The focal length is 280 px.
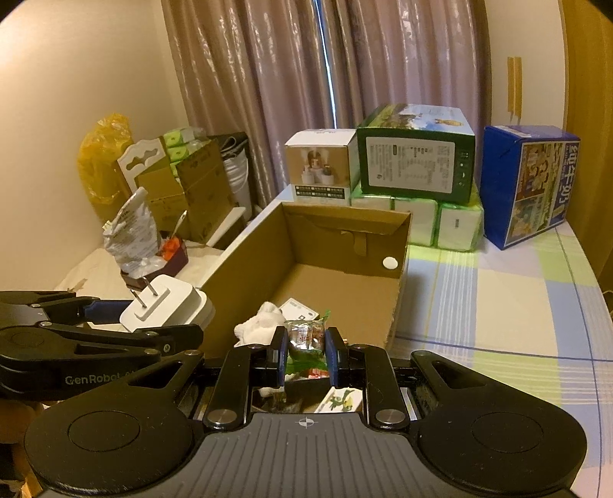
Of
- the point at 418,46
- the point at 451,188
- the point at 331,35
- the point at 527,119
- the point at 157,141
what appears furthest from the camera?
the point at 157,141

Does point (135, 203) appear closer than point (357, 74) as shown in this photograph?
Yes

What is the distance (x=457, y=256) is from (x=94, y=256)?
171.0 centimetres

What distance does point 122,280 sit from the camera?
107.4 cm

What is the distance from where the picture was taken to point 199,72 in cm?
147.2

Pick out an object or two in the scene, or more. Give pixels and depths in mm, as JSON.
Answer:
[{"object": "small snack packet", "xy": [304, 339], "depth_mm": 125}, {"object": "tabletop", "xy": [509, 298], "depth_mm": 386}, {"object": "white crumpled cloth", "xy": [257, 329], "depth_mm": 325}, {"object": "small printed carton", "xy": [299, 310], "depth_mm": 404}]

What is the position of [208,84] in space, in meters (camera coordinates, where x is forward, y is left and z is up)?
(1.513, 0.634, 1.170)

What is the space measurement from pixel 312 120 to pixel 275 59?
418mm

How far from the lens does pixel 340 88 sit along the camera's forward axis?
125.1 cm

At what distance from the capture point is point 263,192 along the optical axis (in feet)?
5.873

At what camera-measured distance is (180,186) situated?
3.564 ft

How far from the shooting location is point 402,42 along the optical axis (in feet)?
3.269

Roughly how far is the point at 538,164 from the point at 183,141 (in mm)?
1440

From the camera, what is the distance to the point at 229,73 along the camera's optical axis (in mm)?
1389

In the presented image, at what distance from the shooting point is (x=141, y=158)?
126.2 centimetres

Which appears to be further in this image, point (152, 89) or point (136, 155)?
point (152, 89)

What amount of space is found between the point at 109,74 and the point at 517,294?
2.064 m

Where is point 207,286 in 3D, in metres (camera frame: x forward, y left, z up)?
(0.328, 0.118, -0.025)
